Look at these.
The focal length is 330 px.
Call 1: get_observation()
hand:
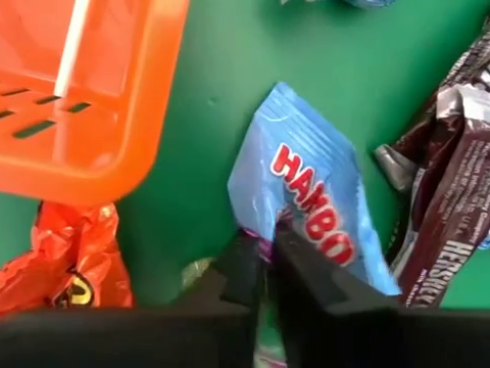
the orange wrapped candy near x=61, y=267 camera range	8.5 centimetres.
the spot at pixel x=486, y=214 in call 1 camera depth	10.4 centimetres.
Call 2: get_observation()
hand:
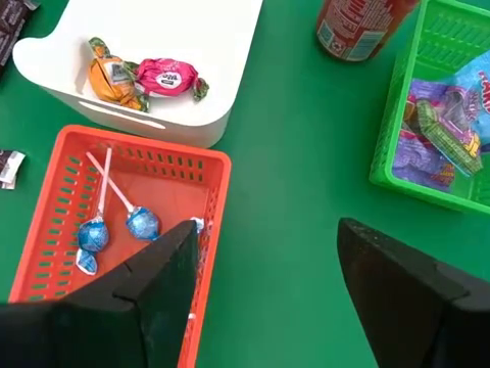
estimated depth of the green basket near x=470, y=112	25.1 centimetres.
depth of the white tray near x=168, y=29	28.5 centimetres.
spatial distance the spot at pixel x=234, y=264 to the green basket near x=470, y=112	21.0 centimetres.
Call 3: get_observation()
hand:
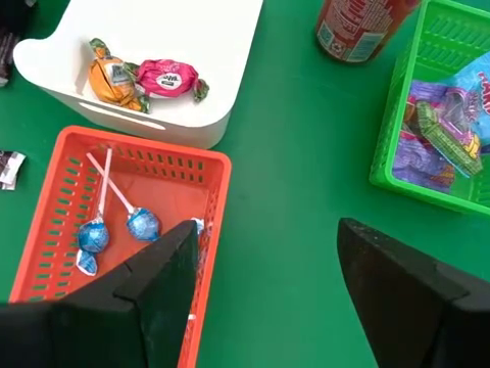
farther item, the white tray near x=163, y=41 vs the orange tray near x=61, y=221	The white tray.
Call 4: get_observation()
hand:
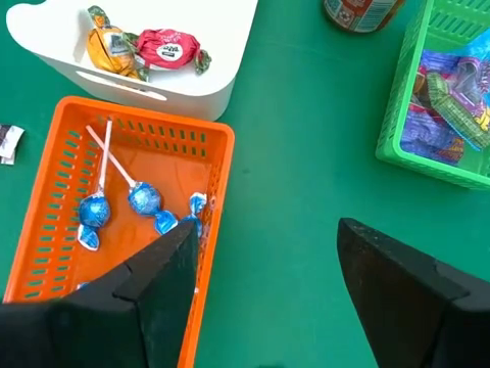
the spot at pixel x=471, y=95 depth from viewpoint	22.7 centimetres.
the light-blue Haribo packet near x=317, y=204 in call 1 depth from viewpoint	10.2 centimetres.
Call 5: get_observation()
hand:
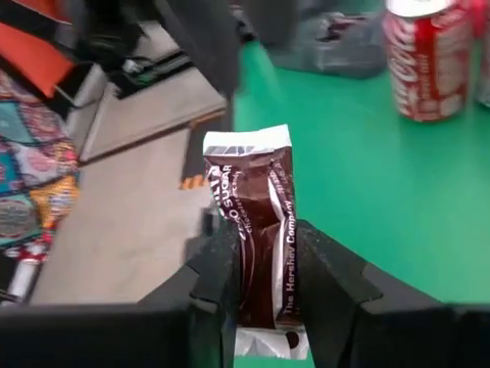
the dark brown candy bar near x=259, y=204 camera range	10.6 centimetres.
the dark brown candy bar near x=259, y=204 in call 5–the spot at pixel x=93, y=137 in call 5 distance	281.8 centimetres.
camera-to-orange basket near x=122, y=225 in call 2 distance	25.1 centimetres.
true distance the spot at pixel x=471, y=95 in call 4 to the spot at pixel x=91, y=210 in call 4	27.1 centimetres.
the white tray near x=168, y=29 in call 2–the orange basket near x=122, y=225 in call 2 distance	17.2 centimetres.
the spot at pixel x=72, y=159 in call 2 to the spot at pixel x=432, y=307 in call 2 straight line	22.0 centimetres.
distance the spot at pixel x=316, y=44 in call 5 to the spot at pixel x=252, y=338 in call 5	41.7 centimetres.
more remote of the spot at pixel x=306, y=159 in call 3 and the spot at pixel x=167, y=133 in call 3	The spot at pixel x=306, y=159 in call 3.
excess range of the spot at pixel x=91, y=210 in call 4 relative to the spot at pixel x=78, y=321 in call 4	18.8 centimetres.
